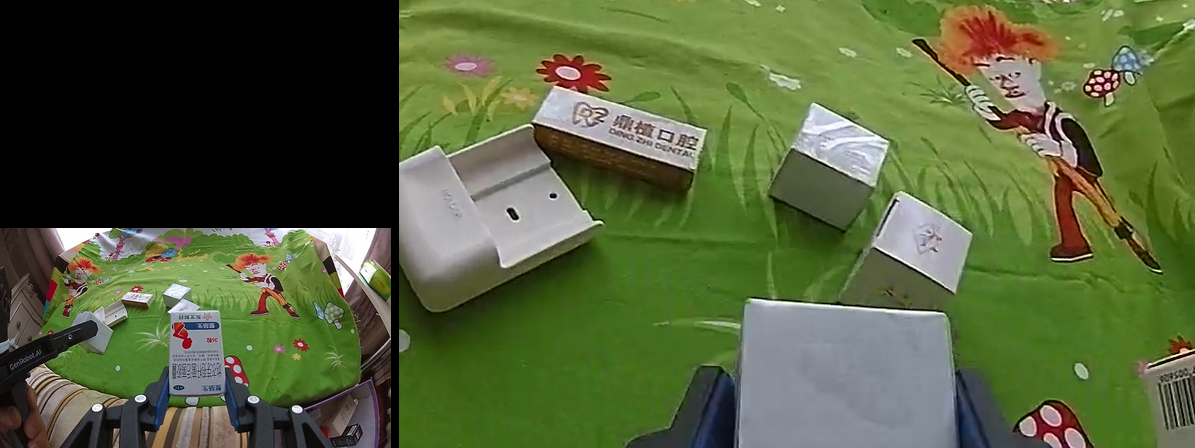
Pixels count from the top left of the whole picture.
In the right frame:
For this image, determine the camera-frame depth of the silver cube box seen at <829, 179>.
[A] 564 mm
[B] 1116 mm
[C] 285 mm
[C]

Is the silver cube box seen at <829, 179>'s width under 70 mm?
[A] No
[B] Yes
[B]

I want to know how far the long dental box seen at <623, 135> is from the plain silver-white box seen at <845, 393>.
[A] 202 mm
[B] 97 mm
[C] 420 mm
[A]

